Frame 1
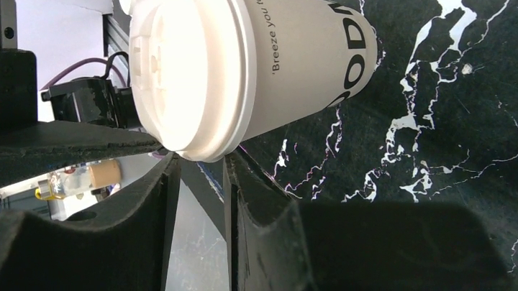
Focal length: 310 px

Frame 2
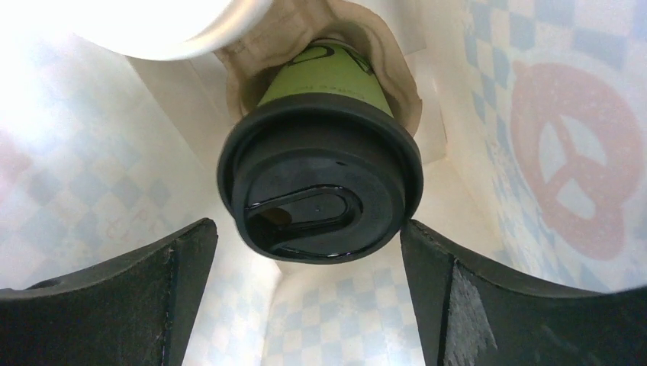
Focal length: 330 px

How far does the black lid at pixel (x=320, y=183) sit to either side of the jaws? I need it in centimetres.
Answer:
right by 0.7
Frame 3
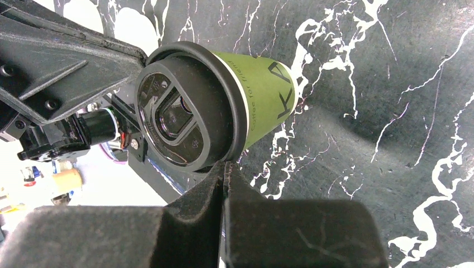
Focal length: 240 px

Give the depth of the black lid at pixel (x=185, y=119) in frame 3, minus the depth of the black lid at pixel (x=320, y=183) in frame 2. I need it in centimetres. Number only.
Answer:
2.9
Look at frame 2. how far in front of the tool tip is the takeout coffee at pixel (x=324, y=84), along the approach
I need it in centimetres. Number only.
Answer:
3.7
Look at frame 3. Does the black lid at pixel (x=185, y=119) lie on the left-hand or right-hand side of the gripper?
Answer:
left
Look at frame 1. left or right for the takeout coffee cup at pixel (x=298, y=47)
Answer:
right
